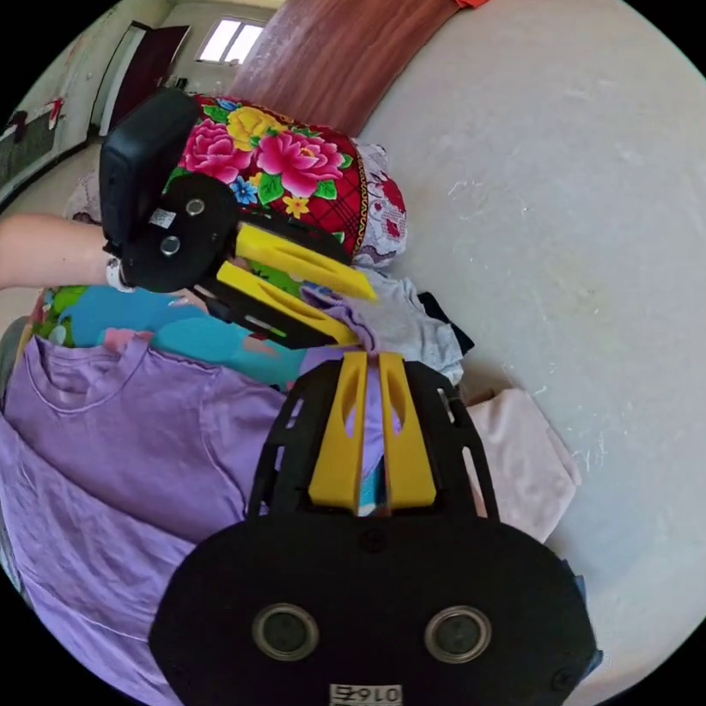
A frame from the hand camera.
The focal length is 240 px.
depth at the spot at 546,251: 18.9 inches.
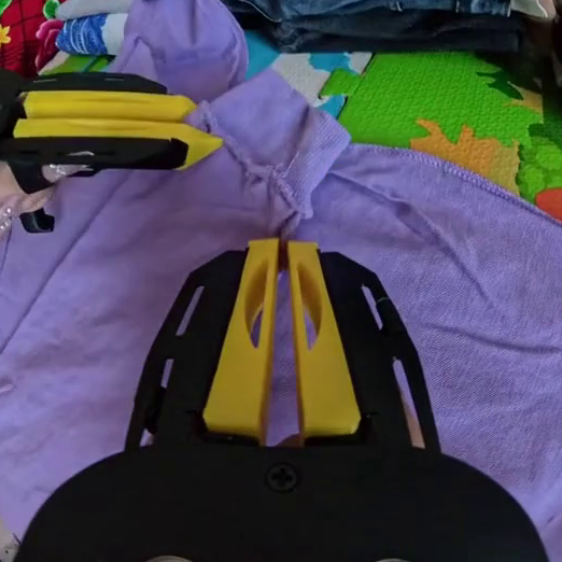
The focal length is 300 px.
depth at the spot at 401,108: 9.3 inches.
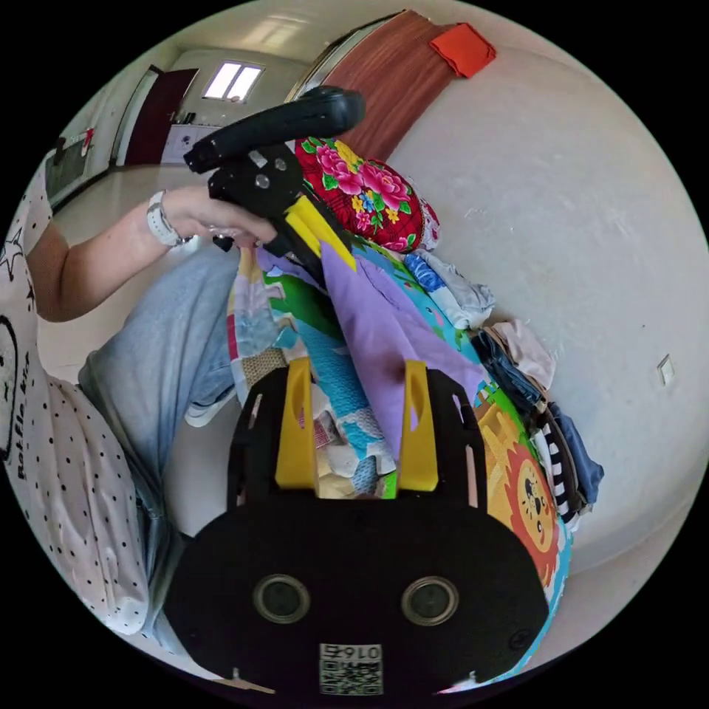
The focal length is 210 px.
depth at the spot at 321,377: 11.0 inches.
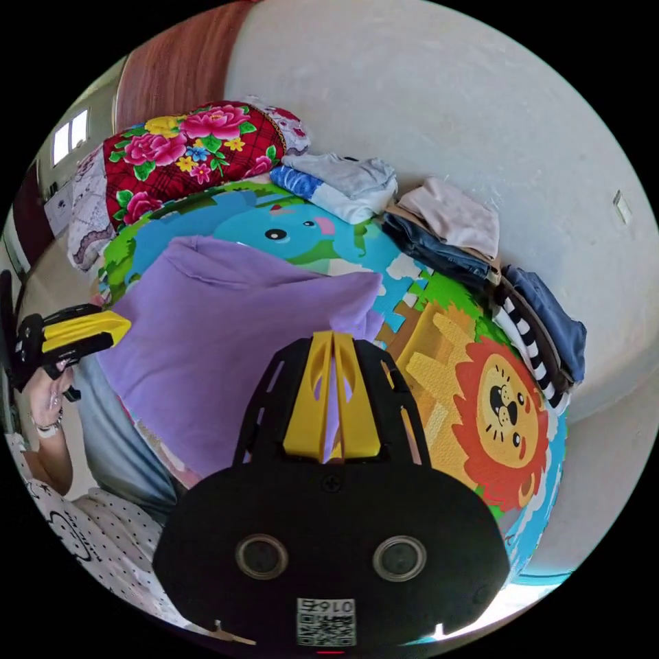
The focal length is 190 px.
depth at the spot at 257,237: 15.7 inches.
